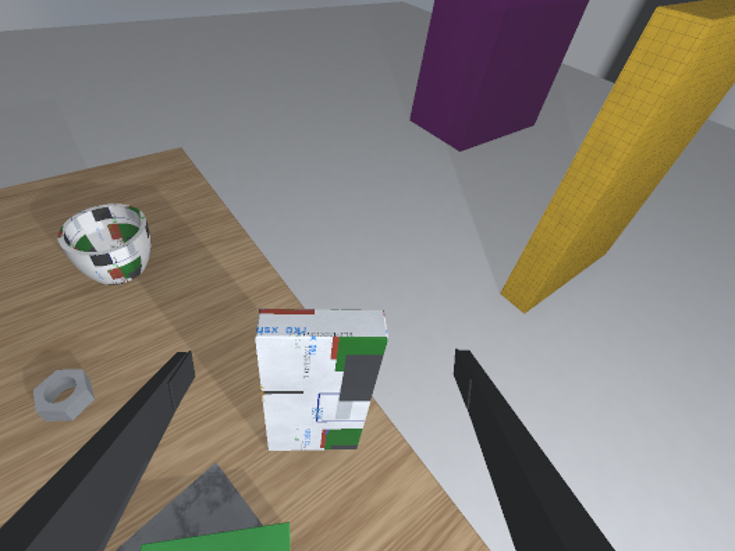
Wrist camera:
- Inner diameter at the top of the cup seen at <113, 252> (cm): 6.4
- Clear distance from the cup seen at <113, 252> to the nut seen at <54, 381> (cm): 9.0
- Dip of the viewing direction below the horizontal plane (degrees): 47
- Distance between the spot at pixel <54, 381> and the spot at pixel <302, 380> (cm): 21.2
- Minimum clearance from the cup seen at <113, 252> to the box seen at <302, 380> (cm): 19.6
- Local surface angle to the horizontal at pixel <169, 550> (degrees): 0
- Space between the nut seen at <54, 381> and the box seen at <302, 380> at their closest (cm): 13.8
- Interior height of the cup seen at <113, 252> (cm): 4.7
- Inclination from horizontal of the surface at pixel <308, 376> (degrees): 90
